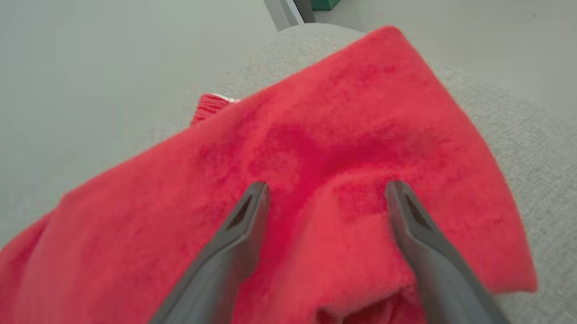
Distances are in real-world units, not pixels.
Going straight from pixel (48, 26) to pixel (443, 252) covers 55.9 centimetres.
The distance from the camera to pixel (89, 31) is 45.7 centimetres.
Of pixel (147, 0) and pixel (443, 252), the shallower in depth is pixel (443, 252).
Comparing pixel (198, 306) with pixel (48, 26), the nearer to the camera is pixel (198, 306).
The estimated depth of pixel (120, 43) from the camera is 48.4 centimetres.
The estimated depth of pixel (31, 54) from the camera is 44.2 centimetres.
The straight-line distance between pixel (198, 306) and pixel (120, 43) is 52.8 centimetres.
